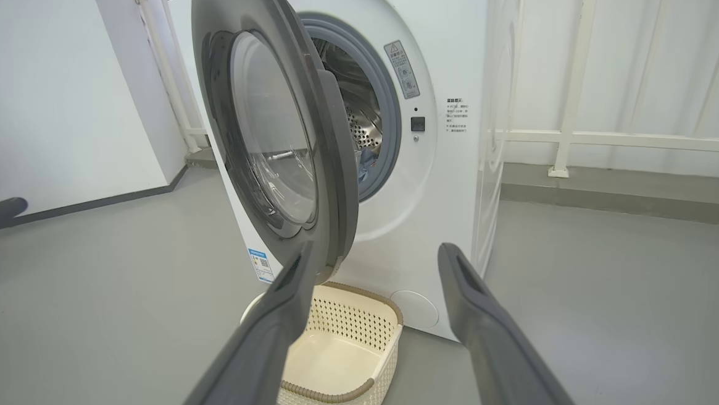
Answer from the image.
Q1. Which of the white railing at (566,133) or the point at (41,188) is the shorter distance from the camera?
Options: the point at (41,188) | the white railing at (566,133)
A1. the white railing at (566,133)

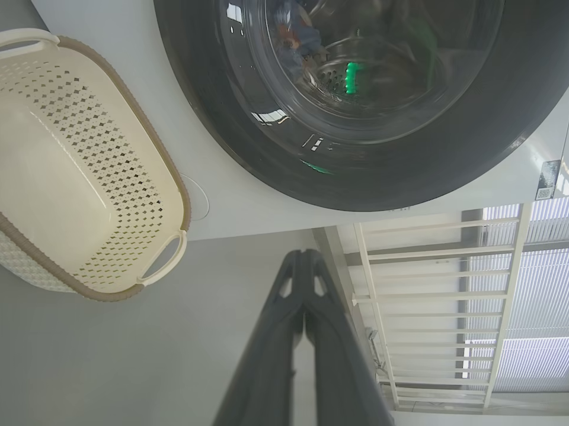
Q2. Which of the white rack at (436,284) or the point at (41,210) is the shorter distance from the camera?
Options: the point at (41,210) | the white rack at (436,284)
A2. the point at (41,210)

